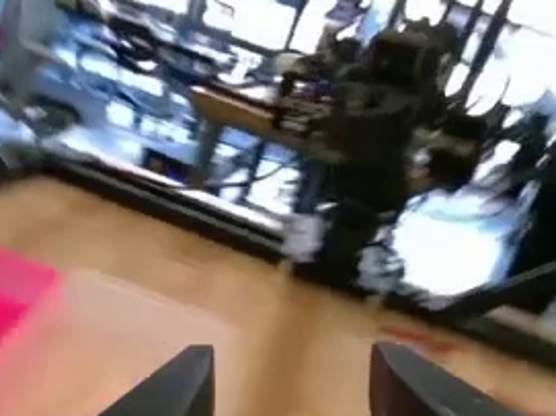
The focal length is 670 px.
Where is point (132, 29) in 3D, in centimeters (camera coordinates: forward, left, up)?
(389.6, 85.2, 102.9)

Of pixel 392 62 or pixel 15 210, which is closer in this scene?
pixel 392 62

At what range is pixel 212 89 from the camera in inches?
83.99

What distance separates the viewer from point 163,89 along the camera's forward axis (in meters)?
3.656

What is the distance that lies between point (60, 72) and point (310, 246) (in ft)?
10.095

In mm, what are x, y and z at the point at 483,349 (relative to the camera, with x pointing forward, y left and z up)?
(743, -226, -158)

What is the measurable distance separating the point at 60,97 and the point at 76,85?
113 millimetres

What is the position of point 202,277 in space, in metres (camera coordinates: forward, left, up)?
(0.653, 0.076, -0.070)

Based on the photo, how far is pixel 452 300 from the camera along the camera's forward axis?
2.533 feet

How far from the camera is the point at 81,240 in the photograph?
24.97 inches

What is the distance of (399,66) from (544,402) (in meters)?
0.360

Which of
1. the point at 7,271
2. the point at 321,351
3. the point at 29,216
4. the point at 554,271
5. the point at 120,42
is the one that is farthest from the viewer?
the point at 120,42

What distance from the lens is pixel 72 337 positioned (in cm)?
44.9

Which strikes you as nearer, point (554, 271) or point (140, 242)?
point (140, 242)

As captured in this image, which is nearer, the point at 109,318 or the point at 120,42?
the point at 109,318

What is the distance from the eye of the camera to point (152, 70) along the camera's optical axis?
3.832 metres

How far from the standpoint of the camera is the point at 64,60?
354.7 centimetres

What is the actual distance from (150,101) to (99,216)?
116.82 inches

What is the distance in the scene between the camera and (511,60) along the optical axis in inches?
150.34

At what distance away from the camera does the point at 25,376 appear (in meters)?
0.386

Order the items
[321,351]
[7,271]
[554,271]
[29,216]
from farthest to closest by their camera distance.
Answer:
1. [554,271]
2. [29,216]
3. [321,351]
4. [7,271]

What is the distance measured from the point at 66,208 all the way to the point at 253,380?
0.324m

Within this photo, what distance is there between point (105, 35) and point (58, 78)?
1.470ft
